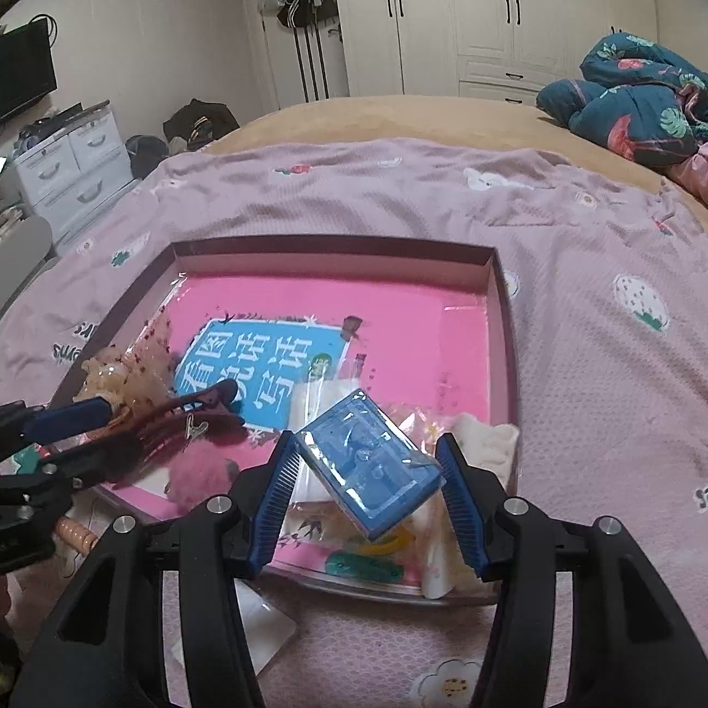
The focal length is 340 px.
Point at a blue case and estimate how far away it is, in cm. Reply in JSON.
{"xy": [371, 468], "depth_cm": 9.8}
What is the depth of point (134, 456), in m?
0.121
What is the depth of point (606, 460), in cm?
14.8
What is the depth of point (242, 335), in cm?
23.6
